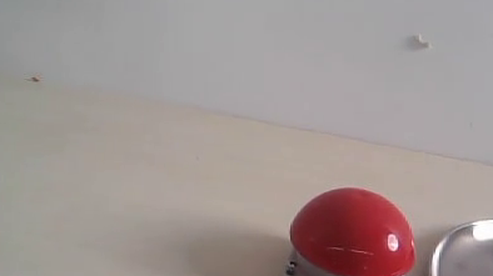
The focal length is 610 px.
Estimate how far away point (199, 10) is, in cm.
60.9
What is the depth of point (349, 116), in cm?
67.7
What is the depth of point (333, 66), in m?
0.64
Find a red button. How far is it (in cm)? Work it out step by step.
Pixel: (349, 231)
Edge pixels: (290, 234), (412, 234)
Apparent size = 412 - 290 = 122 px
Real size ≈ 7.6 cm
Distance from the camera = focal length * real size / apparent size = 610 * 7.6 / 122 = 38.0 cm
